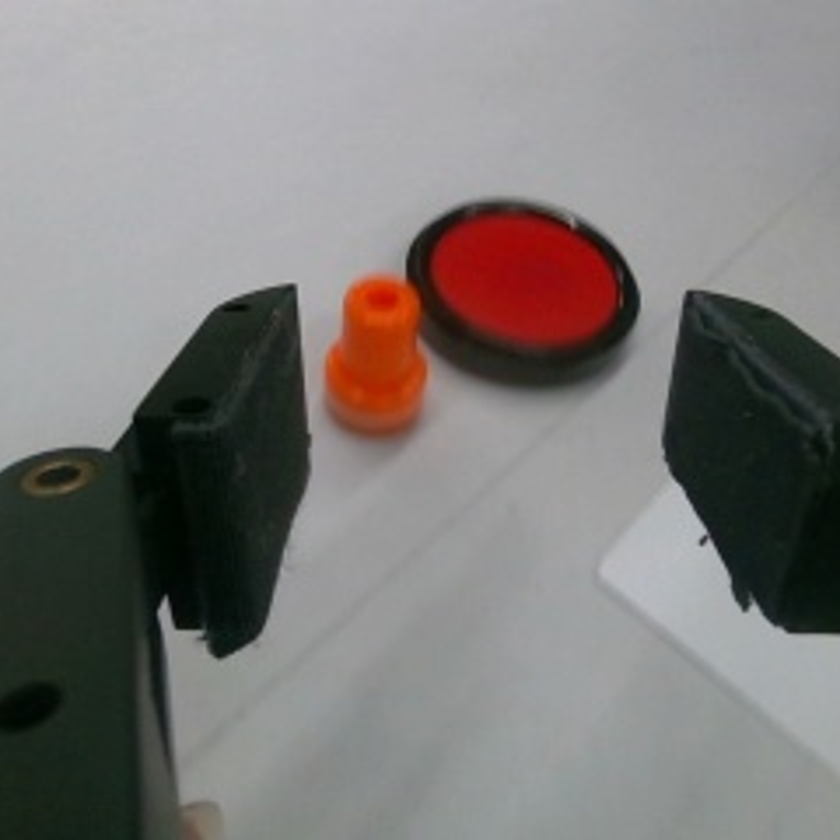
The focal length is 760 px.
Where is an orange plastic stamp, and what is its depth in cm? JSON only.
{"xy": [372, 362], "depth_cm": 18.1}
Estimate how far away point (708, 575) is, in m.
0.18
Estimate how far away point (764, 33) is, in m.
0.37
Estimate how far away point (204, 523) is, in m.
0.08
